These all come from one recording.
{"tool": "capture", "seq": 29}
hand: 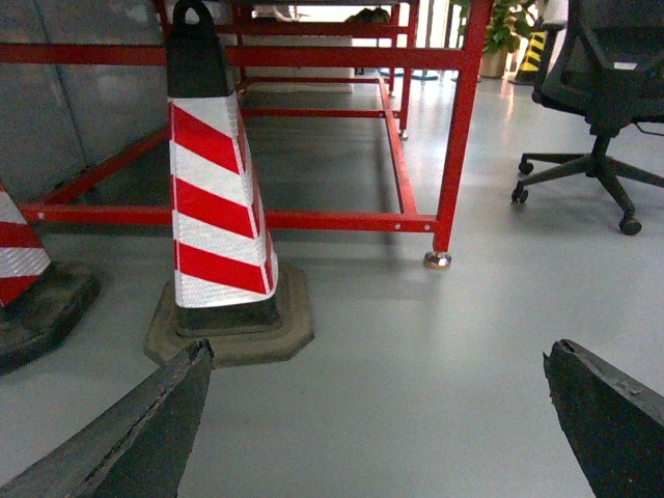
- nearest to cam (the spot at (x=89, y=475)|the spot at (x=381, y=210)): the spot at (x=89, y=475)
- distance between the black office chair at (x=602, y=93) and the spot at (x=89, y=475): 159 centimetres
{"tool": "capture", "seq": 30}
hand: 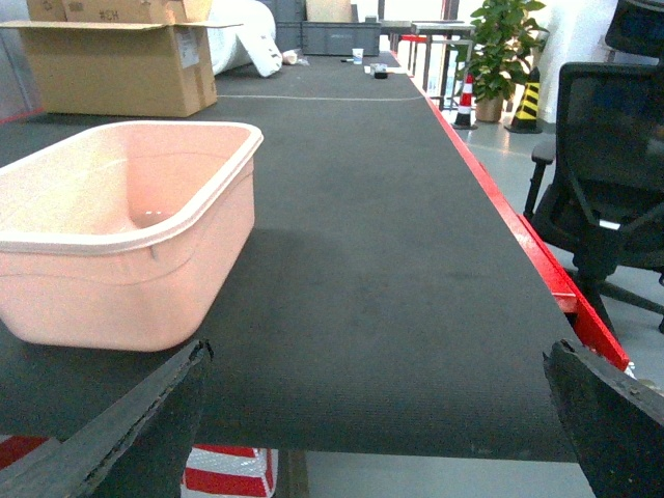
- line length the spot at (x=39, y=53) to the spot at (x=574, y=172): 166 centimetres
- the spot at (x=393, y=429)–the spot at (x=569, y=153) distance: 128 centimetres
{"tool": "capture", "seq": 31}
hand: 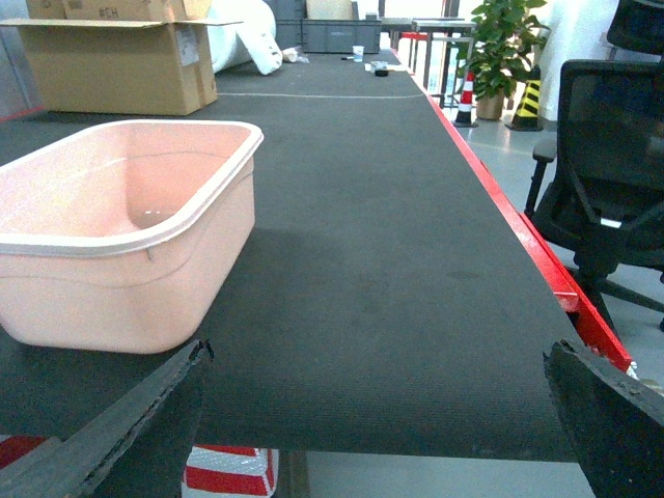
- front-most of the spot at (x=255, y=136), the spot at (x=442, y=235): the spot at (x=255, y=136)
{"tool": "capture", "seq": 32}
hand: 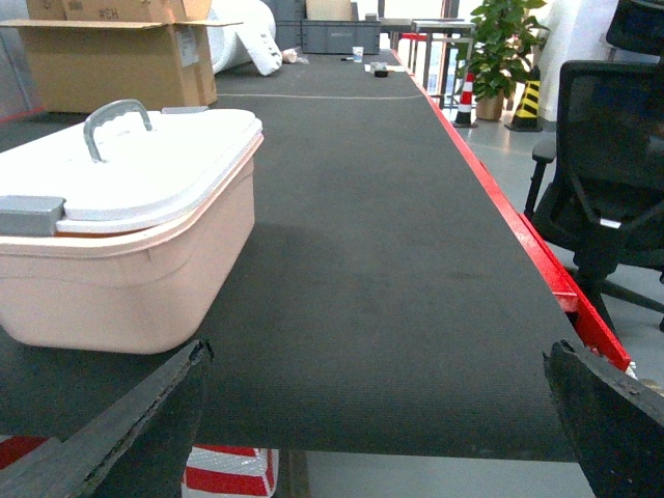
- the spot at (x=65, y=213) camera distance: 31 centimetres
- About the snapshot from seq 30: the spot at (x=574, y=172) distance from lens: 135 centimetres
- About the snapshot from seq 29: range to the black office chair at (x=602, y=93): 128 centimetres
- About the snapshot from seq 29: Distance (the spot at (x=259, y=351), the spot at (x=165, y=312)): 27 centimetres
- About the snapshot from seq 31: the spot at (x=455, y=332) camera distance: 43 centimetres
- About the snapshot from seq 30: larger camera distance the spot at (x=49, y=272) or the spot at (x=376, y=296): the spot at (x=376, y=296)
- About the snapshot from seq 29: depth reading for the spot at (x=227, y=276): 86 centimetres
